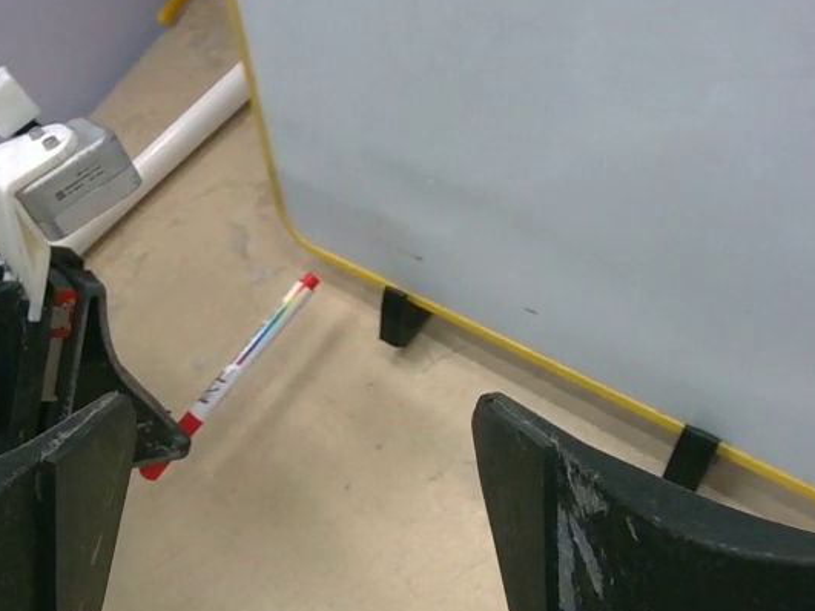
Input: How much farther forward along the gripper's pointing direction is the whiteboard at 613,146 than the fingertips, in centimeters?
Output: ~10.8 cm
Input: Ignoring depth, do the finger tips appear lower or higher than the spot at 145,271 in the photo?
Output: lower
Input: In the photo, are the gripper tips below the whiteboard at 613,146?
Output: yes
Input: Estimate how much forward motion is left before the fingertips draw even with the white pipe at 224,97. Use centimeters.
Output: ~39.8 cm
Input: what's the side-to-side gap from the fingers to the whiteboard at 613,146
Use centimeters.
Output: right by 9.9 cm
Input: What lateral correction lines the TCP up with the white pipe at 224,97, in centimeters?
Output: left by 6.4 cm
